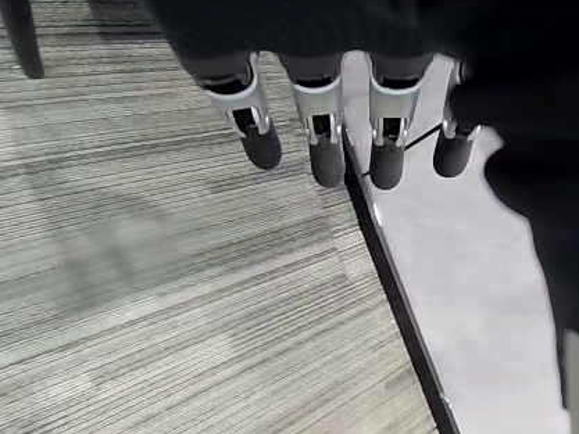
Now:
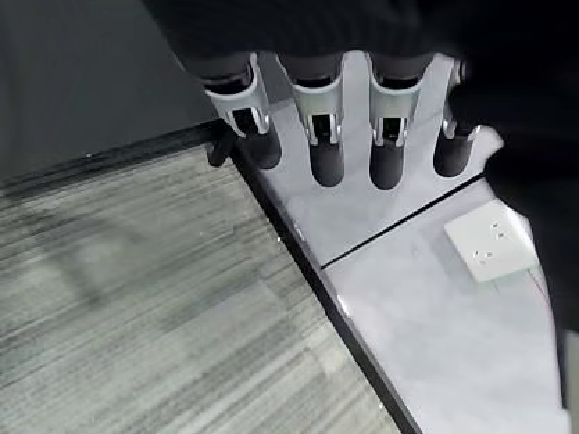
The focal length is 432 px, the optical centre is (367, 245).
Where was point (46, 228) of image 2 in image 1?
[124, 66]
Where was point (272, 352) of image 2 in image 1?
[303, 242]
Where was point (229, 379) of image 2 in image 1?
[261, 250]
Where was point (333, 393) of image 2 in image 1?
[352, 295]
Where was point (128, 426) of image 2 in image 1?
[165, 259]
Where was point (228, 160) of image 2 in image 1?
hidden
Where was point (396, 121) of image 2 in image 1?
on the gripper
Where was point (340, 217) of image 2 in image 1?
hidden
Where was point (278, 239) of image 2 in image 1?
hidden
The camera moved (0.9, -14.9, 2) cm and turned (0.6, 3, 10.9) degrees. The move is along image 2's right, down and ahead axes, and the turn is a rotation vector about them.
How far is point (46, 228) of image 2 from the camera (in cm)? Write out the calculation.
Match in image 1: (124, 66)
Lens distortion: small
With the camera's turn undone = (124, 66) rotated by (-0.6, -3, -10.9) degrees = (64, 118)
Parallax in y = 118 − 228 = -110 px
Pixels from centre = 118 − 245 = -127 px
Depth = (focal length × move down − pixels from centre × move ahead) / parallax = (432 × (-14.9) − (-127) × 2) / (-110) = (-6436.8 − (-254)) / (-110) = -6182.8 / (-110) = 56.2 cm
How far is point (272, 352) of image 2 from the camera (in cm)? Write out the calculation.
Match in image 1: (303, 242)
Lens distortion: small
With the camera's turn undone = (303, 242) rotated by (-0.6, -3, -10.9) degrees = (281, 261)
Parallax in y = 261 − 352 = -91 px
Pixels from centre = 261 − 245 = 16 px
Depth = (focal length × move down − pixels from centre × move ahead) / parallax = (432 × (-14.9) − 16 × 2) / (-91) = (-6436.8 − 32) / (-91) = -6468.8 / (-91) = 71.1 cm
